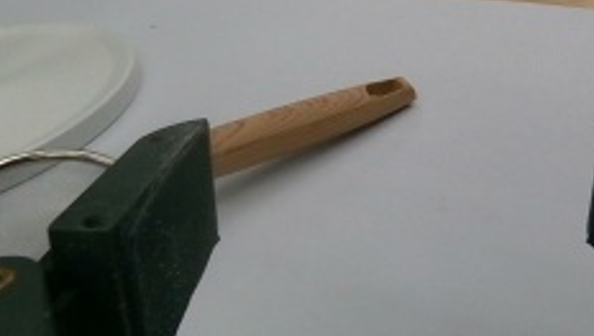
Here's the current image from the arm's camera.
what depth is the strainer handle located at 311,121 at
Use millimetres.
244mm
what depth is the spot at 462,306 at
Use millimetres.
174mm
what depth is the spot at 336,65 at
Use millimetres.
329mm
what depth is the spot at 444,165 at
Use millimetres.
234mm
